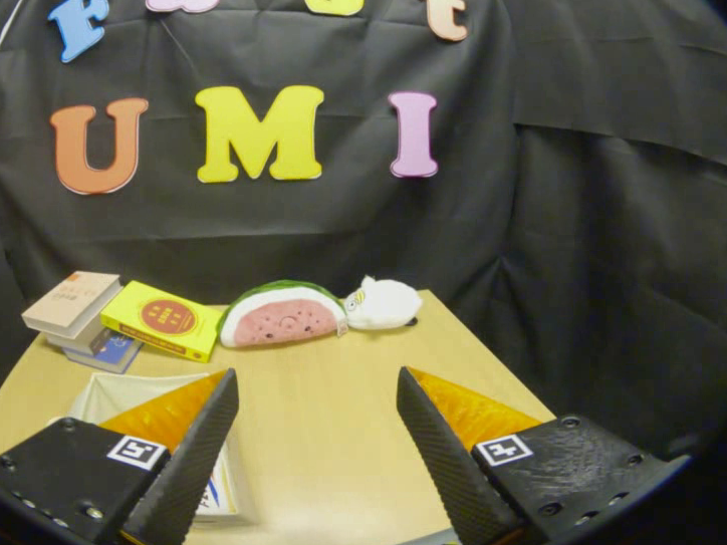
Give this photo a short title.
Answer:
Gripper over a tabletop
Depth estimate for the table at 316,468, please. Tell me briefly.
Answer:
Depth: 36.5 centimeters.
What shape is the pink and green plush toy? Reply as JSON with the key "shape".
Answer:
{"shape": "half circle"}
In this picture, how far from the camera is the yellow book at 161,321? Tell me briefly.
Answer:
The yellow book at 161,321 sits about 62.6 centimeters away.
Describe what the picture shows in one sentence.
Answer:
A two-fingered gripper reaches over a light wooden table holding books, two plush toys and a white box, with colorful letters on a black cloth behind.
